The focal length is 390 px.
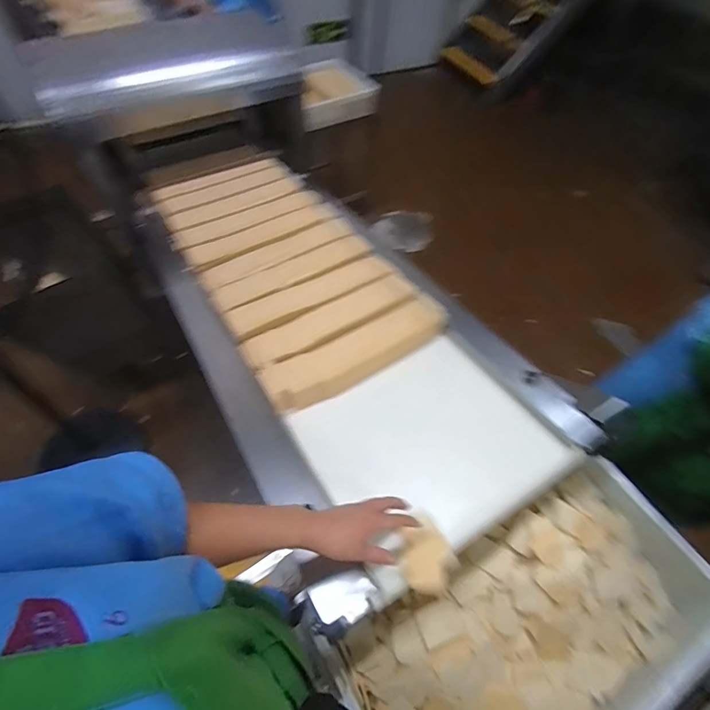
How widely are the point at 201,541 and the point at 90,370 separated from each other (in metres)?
1.64

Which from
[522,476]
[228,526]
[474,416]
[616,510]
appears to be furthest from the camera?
[616,510]

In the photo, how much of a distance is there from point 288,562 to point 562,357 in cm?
192.9

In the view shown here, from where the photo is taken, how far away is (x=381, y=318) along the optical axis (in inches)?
32.17

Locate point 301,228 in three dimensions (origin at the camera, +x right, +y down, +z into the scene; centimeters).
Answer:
(-14.3, -33.6, 104.4)

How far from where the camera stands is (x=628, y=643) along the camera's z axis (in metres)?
0.70

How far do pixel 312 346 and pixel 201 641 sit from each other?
21.95 inches

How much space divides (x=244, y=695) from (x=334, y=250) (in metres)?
0.87

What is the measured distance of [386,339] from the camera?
77.4 centimetres

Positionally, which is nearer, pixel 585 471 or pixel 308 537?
pixel 308 537

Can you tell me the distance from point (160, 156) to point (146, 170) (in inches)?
3.01

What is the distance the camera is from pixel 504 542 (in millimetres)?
739

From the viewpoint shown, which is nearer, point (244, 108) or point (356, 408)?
point (356, 408)

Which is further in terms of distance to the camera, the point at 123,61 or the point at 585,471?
the point at 123,61

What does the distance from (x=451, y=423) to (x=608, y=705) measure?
519 millimetres

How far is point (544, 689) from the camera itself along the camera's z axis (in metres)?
0.67

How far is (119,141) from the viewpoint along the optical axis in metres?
1.20

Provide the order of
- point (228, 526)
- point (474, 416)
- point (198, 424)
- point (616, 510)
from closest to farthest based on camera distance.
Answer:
point (228, 526)
point (474, 416)
point (616, 510)
point (198, 424)

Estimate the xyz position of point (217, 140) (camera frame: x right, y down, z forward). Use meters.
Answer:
(-0.466, -0.724, 1.329)

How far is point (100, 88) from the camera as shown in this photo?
99.1 centimetres

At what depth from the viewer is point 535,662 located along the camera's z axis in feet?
2.27

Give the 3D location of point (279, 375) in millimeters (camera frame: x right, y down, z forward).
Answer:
(-141, 38, 733)

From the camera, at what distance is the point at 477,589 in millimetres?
714
